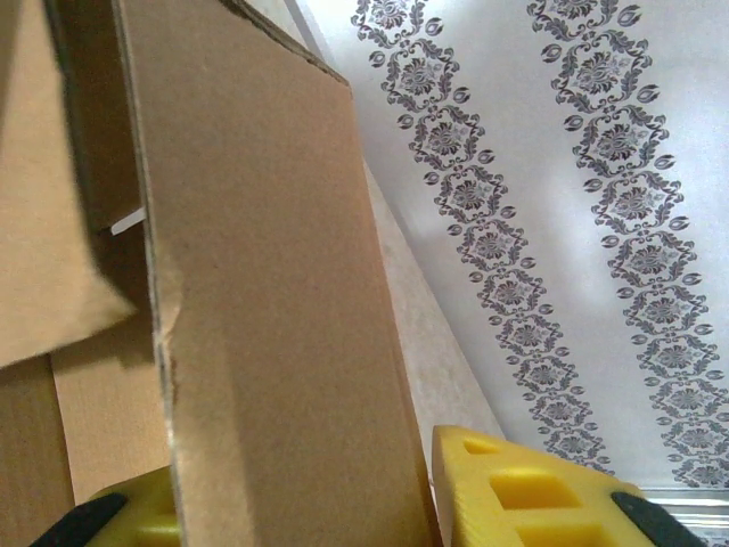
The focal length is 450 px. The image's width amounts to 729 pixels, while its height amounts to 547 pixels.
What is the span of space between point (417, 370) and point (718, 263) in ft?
0.939

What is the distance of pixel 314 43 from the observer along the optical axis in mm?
400

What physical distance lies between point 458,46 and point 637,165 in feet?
0.599

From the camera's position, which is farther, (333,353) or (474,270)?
(474,270)

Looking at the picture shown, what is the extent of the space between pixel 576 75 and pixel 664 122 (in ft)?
0.260

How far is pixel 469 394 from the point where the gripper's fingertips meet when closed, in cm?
43.2

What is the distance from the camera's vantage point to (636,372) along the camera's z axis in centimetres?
48.1

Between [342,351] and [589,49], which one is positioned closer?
[342,351]

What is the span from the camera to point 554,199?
415 millimetres

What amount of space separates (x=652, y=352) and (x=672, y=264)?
10.5cm

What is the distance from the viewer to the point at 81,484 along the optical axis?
156 millimetres

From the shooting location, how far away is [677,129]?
355mm

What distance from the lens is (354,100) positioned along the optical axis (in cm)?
42.2

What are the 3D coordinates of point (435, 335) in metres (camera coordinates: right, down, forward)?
(0.073, 0.059, 0.460)

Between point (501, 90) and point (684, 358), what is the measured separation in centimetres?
33.0

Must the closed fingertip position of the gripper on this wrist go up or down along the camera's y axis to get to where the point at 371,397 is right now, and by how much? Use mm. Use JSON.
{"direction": "up", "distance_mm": 18}

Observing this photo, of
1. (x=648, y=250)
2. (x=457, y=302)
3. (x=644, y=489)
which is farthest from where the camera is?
(x=644, y=489)

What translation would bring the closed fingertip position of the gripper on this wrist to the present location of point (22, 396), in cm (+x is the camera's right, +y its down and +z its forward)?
(-11.8, 0.5, 5.8)

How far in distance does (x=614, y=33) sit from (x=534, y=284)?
23.2 cm

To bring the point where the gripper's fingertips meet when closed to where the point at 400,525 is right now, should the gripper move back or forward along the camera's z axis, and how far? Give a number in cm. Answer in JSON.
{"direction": "back", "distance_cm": 2.8}

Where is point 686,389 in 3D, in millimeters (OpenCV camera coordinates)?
(343, 118, 472)

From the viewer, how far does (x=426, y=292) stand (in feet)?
1.532

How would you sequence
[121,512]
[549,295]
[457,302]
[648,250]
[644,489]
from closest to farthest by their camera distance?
1. [121,512]
2. [648,250]
3. [549,295]
4. [457,302]
5. [644,489]

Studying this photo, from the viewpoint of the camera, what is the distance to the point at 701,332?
0.435 m

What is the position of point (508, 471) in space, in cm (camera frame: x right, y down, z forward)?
(2.3, 3.1, 7.1)

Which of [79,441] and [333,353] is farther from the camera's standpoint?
[79,441]

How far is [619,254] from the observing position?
422 mm
